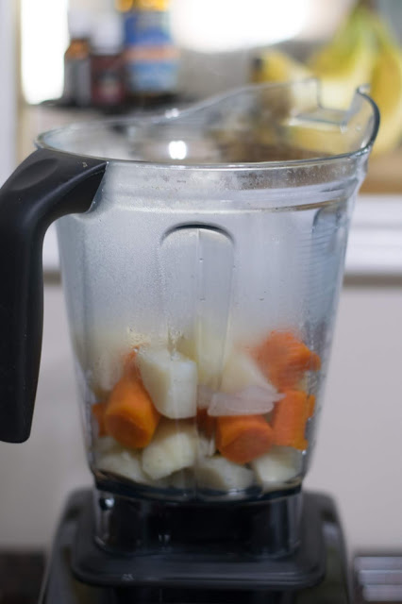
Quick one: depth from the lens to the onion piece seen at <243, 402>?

73.6 centimeters.

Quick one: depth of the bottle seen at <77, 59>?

110.0 centimeters.

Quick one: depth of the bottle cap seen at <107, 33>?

108.9 centimeters.

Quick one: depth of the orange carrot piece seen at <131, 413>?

73.2 centimeters.

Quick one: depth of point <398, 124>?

105.2 centimeters.

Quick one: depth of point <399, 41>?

113.4 centimeters.

